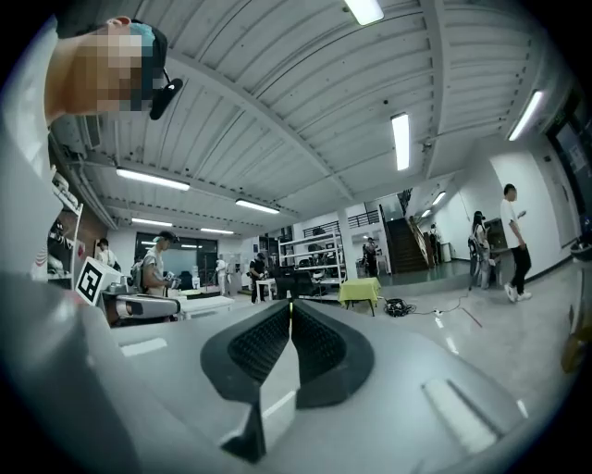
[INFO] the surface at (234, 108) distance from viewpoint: 1279 millimetres
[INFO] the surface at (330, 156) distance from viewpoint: 2299 millimetres
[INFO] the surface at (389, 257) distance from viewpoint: 4622 millimetres
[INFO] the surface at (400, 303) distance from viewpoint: 2135 millimetres
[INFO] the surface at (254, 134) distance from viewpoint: 1716 millimetres
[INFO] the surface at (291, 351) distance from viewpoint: 1567 millimetres
